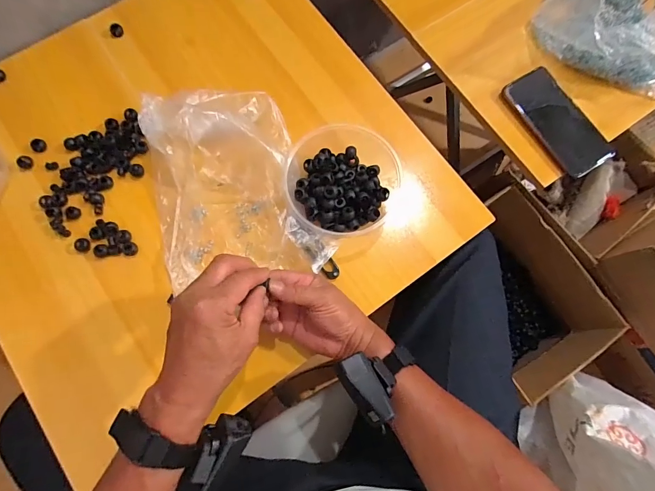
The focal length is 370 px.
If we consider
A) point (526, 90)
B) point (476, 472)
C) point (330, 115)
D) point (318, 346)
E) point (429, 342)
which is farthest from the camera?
point (526, 90)

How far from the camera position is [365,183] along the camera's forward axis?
471 millimetres

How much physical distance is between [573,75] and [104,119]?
26.38 inches

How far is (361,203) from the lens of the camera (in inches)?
18.55

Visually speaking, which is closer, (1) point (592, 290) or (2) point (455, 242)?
(2) point (455, 242)

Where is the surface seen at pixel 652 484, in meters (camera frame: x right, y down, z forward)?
(0.378, 0.279, 0.428)

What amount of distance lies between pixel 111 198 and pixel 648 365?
3.408 ft

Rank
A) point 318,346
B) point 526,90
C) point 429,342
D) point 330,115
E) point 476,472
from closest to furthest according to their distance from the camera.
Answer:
point 476,472 → point 318,346 → point 429,342 → point 330,115 → point 526,90

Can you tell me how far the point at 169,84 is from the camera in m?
0.530

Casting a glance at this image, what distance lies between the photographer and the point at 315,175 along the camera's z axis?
477mm

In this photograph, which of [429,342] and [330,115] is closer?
[429,342]

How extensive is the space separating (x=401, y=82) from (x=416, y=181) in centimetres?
63.7

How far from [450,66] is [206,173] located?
0.382m

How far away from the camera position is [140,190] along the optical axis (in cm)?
49.3

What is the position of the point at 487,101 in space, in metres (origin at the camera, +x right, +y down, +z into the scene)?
(0.229, -0.206, 0.527)

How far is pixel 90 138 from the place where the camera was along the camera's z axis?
0.495 m

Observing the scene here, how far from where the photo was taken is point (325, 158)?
47.2 centimetres

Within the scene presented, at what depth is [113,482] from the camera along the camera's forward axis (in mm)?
288

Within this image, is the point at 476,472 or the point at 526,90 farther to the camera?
the point at 526,90

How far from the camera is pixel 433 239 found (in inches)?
19.19

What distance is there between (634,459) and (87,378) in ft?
2.207

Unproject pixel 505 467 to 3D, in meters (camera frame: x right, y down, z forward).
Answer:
(0.154, 0.192, 0.318)

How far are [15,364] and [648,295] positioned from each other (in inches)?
39.71
